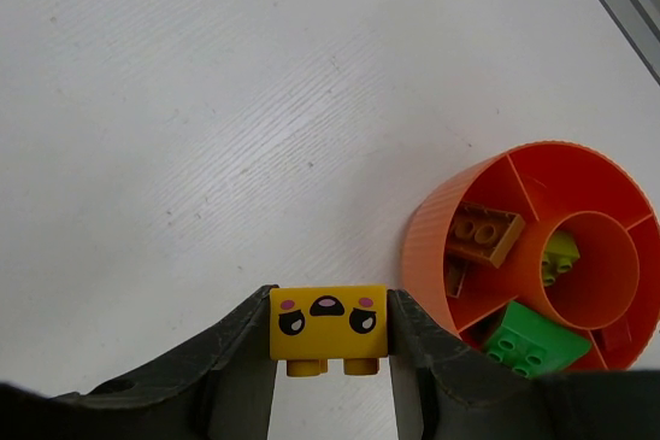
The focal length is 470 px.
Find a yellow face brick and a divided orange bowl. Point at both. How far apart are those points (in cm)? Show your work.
Yellow face brick: at (328, 327), depth ≈ 12.6 cm
Divided orange bowl: at (425, 246), depth ≈ 27.9 cm
Offset across the image ≈ 5.5 cm
Depth offset = 27.9 − 12.6 = 15.3 cm
Total distance = √(offset across the image² + depth offset²) = √(5.5² + 15.3²) = 16.3 cm
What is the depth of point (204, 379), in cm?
7.8
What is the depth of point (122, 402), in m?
0.061
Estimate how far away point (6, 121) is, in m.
0.294
